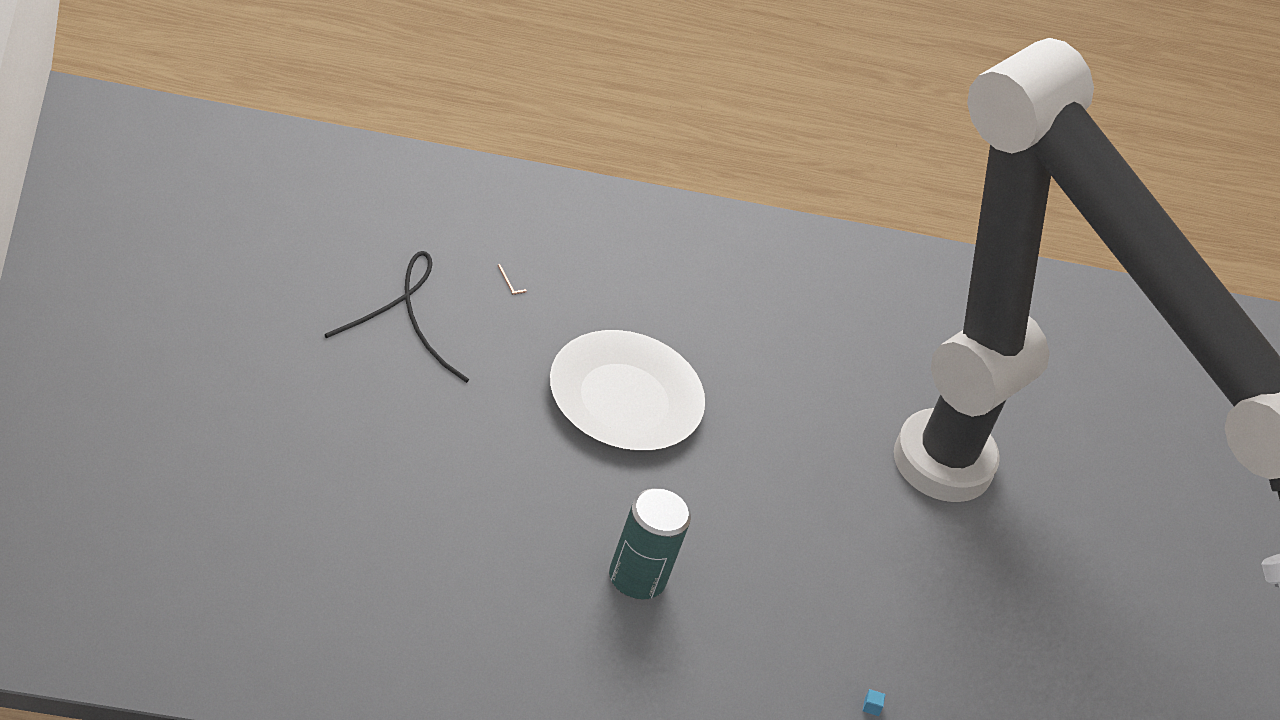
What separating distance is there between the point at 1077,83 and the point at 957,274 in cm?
62.9

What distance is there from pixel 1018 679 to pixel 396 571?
710mm

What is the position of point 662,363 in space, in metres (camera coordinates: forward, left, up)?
(3.648, -0.027, -0.004)

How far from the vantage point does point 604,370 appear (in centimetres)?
362.9

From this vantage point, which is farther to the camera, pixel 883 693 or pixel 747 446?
pixel 747 446

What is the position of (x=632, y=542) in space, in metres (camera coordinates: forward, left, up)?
(3.353, 0.008, -0.199)

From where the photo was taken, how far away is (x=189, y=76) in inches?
196.26

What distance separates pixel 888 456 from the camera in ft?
11.966

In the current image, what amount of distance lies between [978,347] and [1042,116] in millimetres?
329

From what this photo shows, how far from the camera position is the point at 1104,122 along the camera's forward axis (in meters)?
5.439

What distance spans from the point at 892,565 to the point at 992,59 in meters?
2.126

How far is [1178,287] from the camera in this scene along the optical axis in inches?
129.43

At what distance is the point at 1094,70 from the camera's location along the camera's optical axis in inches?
217.76

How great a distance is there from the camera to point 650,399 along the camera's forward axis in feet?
11.860

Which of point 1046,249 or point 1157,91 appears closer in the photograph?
point 1046,249

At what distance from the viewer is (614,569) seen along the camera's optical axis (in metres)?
3.404

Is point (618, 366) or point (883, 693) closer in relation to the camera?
point (883, 693)
